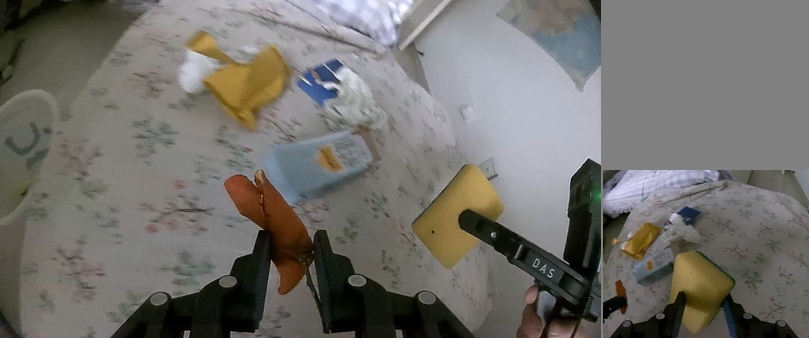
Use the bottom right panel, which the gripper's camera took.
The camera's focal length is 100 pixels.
Which object lies further away from the lens, the orange scrap at pixel (621,290) or the yellow bag at pixel (642,241)?
Answer: the yellow bag
Straight-line distance, the spot at (690,226) to the yellow bag at pixel (642,241)?
Answer: approx. 15.0 cm
Compute the norm of the vector from the carton at pixel (654,267) to the orange scrap at pixel (621,290).
Answer: approx. 9.3 cm
